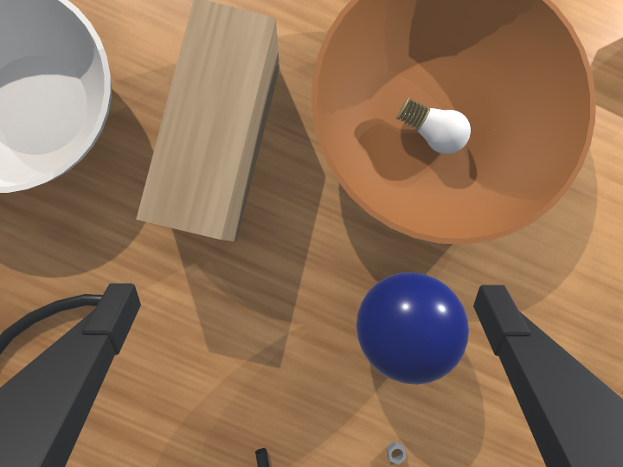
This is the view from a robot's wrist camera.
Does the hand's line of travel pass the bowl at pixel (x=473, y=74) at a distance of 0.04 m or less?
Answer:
no
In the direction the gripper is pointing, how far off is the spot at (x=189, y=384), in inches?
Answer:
Measured along the approach axis, the fingertips are short of the spot at (x=189, y=384) by 2.2 in.
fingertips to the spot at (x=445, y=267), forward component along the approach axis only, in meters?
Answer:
Along the tool axis, the spot at (x=445, y=267) sits beyond the tool tip by 0.102 m.
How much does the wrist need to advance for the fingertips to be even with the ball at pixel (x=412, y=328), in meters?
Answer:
The along-axis distance from the fingertips to the ball at pixel (x=412, y=328) works out to 0.041 m.
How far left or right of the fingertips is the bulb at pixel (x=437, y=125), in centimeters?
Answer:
The left/right displacement of the bulb at pixel (x=437, y=125) relative to the tool tip is 7.0 cm right.
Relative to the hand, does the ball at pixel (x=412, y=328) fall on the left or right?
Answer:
Aligning the TCP with the ball at pixel (x=412, y=328) requires a shift to the right.
